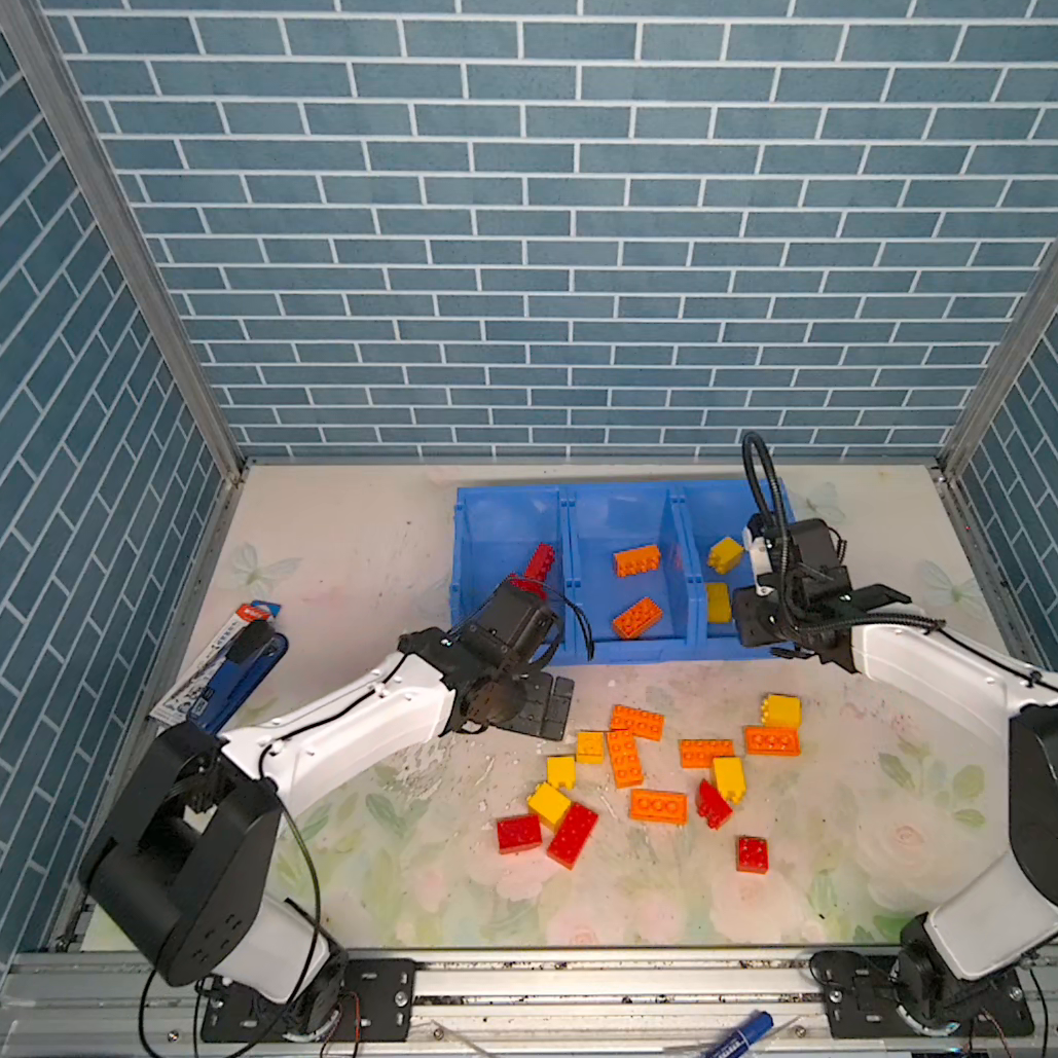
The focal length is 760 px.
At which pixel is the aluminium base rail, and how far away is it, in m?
(501, 1043), 0.739 m
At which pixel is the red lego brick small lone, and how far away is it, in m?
(751, 854), 0.836 m
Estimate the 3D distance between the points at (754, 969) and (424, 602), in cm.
60.3
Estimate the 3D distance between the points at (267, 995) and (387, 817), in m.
0.27
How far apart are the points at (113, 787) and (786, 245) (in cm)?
109.9
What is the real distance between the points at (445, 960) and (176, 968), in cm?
42.1
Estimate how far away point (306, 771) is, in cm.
48.4
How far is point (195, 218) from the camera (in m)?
0.96
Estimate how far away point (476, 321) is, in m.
1.08
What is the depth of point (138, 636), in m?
1.02
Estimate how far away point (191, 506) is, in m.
1.18
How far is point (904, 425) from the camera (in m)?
1.24
